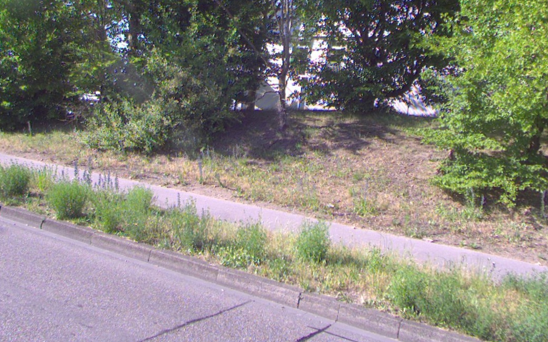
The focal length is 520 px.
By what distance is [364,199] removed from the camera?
33.8 feet

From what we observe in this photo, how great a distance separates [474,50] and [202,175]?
6115mm

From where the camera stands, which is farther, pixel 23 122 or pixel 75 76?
pixel 23 122

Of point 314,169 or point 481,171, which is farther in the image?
point 314,169

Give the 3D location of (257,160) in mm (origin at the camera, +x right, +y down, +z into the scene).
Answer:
(-423, -243, 12831)

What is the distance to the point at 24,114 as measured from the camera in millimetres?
16279

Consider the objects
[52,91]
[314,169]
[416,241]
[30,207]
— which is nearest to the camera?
[30,207]

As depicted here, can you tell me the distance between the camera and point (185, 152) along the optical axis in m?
13.7

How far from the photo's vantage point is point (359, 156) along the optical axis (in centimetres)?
1264

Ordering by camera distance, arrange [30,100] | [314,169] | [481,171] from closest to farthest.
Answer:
[481,171], [314,169], [30,100]

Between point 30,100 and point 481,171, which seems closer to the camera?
point 481,171

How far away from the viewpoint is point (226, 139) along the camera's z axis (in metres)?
14.2

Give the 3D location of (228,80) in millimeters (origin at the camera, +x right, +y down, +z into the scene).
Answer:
(-1359, -2563, 15139)

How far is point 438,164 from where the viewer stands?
38.3 ft

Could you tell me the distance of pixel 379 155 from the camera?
12555 mm

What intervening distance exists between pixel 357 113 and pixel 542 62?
23.3ft

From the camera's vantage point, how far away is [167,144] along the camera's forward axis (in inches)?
554

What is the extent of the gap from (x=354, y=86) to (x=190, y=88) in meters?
4.89

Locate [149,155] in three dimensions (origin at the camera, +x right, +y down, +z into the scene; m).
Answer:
(-3.34, -0.40, 13.74)

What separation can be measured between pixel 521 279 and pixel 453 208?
4020 mm

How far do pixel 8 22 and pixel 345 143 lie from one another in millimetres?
10659

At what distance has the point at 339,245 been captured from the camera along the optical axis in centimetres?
707

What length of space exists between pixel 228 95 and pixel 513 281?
10097 millimetres
